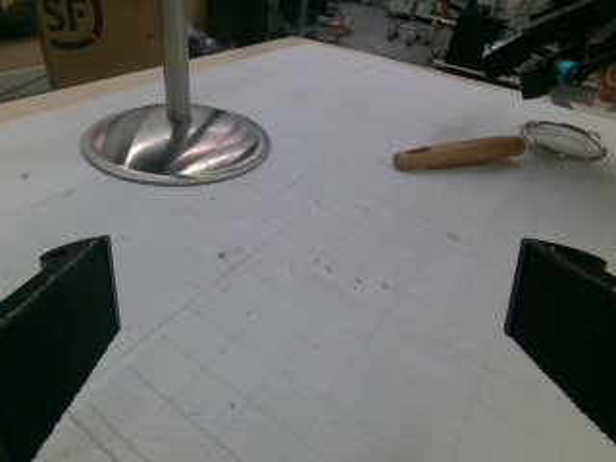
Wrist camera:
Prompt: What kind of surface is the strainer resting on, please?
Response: A white tabletop

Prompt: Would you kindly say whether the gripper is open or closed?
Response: Open

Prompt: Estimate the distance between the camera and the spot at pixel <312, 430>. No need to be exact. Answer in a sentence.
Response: The estimated depth of the spot at pixel <312, 430> from the camera is 153mm.

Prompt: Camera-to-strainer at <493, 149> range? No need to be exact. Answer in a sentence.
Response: From the lens, the strainer at <493, 149> is about 370mm away.

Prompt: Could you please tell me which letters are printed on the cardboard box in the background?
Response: SF

